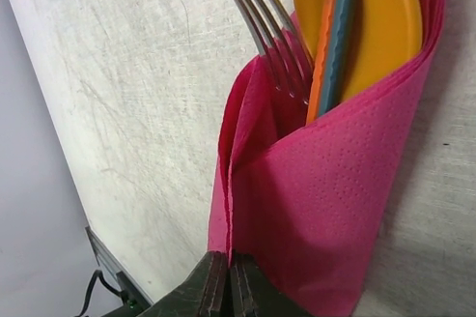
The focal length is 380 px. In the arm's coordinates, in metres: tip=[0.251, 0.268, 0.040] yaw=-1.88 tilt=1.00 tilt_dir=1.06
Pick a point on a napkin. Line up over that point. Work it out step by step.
Napkin: at (301, 192)
Spot straight below the gripper: (289, 222)
Offset right in the image: about 0.020 m
Offset up in the image: about 0.036 m
Image right, in the arm's axes = (cos(yaw), sin(yaw)) = (cos(-1.88), sin(-1.88)) = (-0.304, -0.953)
Image up, in the arm's axes = (-sin(yaw), cos(yaw)) = (0.953, -0.304)
Move = offset right * image right + offset up * image up = 0.020 * (-0.304, -0.953) + 0.036 * (0.953, -0.304) = (0.028, -0.030) m
New position = tip + move = (0.251, 0.268) + (0.028, -0.030) = (0.279, 0.238) m
Distance to move = sqrt(0.028^2 + (-0.030)^2) = 0.041 m
Already lined up (within 0.02 m)? 0.041 >= 0.02, so no
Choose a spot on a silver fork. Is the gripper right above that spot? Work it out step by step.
Silver fork: at (271, 41)
Spot straight below the gripper: (289, 222)
Offset right in the image: about -0.016 m
Offset up in the image: about 0.072 m
Image right, in the arm's axes = (cos(yaw), sin(yaw)) = (cos(-1.88), sin(-1.88)) = (-0.304, -0.953)
Image up, in the arm's axes = (-sin(yaw), cos(yaw)) = (0.953, -0.304)
Move = offset right * image right + offset up * image up = -0.016 * (-0.304, -0.953) + 0.072 * (0.953, -0.304) = (0.073, -0.007) m
New position = tip + move = (0.251, 0.268) + (0.073, -0.007) = (0.324, 0.261) m
Distance to move = sqrt(0.073^2 + (-0.007)^2) = 0.073 m
Lined up (within 0.02 m)? 0.073 >= 0.02, so no
